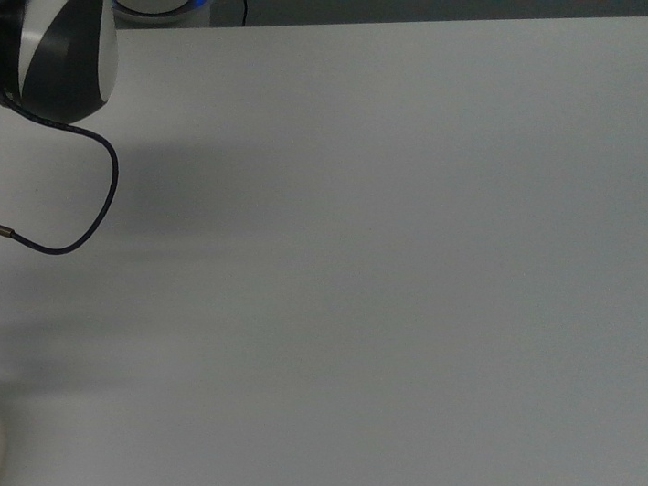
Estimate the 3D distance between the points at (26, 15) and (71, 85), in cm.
5.9
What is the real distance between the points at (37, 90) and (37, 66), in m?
0.02
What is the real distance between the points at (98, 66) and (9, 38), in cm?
6.8
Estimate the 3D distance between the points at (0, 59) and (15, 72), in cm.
1.4
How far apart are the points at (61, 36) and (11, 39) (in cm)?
3.8
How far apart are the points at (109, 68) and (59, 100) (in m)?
0.05
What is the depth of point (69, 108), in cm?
64.4
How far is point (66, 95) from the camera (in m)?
0.63
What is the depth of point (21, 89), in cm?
63.3
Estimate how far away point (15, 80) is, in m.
0.63
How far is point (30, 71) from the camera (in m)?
0.62
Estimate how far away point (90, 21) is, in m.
0.61
